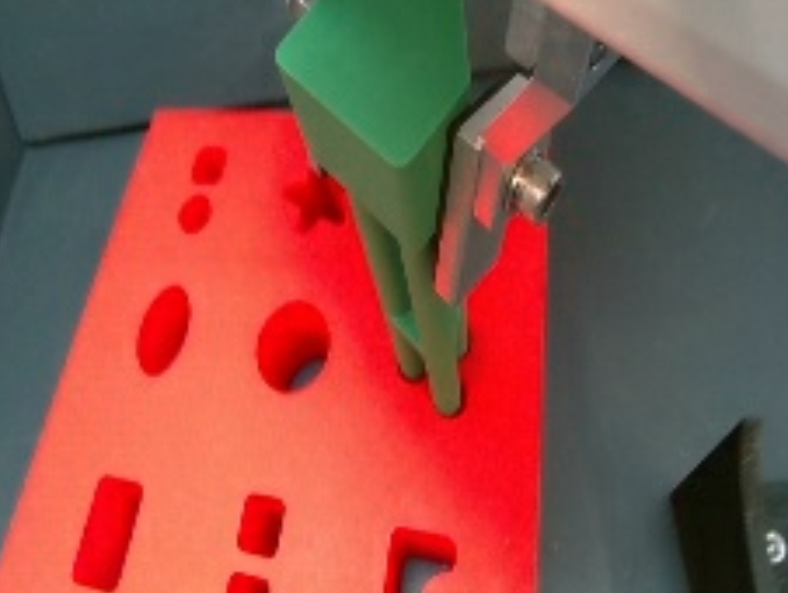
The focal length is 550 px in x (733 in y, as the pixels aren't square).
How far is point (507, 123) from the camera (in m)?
0.11
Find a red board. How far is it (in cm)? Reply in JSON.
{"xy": [197, 538], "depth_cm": 23.1}
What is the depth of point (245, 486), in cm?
23.6
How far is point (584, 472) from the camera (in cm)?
26.4
